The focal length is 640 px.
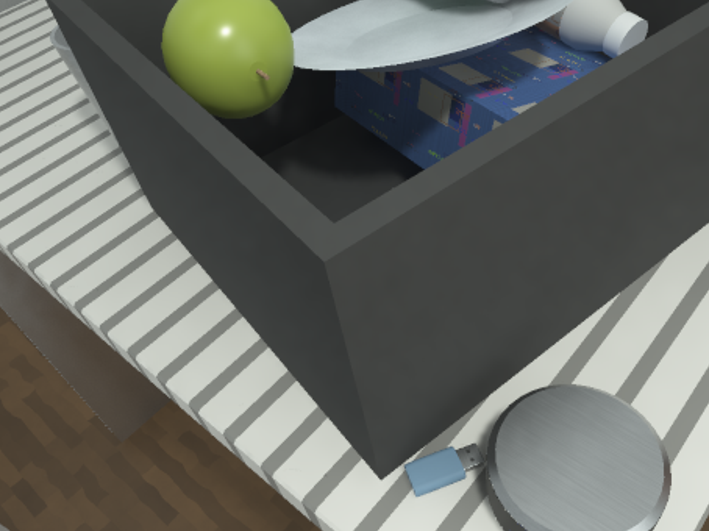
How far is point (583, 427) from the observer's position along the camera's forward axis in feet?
0.99

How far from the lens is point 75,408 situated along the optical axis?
1.35 m

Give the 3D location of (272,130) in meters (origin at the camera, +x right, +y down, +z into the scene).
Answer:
(-0.066, -0.109, 0.533)

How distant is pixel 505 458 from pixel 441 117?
220 millimetres

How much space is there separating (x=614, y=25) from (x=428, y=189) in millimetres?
284

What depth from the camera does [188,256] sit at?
0.48 meters

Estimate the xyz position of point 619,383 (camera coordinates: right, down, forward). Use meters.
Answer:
(0.151, 0.067, 0.354)

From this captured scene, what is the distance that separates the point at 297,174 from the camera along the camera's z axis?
1.705 ft

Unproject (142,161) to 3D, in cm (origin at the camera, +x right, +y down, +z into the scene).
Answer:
(-13.5, -6.6, 42.7)

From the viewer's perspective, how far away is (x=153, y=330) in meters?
0.43

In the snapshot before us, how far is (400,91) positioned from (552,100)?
0.20m

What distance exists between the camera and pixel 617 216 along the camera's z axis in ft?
1.09

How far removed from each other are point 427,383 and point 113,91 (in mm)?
241

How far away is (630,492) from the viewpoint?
277 mm

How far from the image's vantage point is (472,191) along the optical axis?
0.24 meters

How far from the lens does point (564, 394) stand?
31.6 centimetres
